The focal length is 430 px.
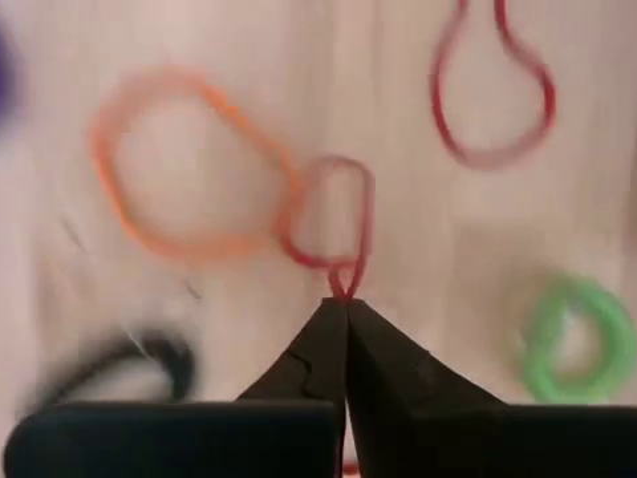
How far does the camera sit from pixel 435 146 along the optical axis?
146 mm

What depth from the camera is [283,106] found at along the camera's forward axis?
5.38 inches

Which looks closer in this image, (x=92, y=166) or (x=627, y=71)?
(x=92, y=166)

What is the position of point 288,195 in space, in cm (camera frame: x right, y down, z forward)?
(-1.0, -1.4, 14.1)

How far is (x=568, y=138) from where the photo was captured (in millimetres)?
152

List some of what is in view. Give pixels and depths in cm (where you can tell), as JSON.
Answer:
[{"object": "small red band", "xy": [332, 218]}, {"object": "tabletop", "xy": [284, 80], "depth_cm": 13.5}]

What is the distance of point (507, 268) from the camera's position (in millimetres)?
156

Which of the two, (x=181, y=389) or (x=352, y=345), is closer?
(x=352, y=345)

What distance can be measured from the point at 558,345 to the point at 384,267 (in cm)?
7.4

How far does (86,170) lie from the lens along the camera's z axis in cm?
13.1

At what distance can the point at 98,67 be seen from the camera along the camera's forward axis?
0.127 meters

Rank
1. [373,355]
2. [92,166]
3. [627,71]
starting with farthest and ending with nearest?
[627,71] → [92,166] → [373,355]

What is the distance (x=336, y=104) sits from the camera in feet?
0.456

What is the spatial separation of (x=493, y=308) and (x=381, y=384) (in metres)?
0.104

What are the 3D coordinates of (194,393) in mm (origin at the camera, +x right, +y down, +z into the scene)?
(-43, 53, 146)

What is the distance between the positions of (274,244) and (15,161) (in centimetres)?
8.3

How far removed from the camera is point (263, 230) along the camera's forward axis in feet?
0.463

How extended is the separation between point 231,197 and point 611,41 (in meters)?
0.140
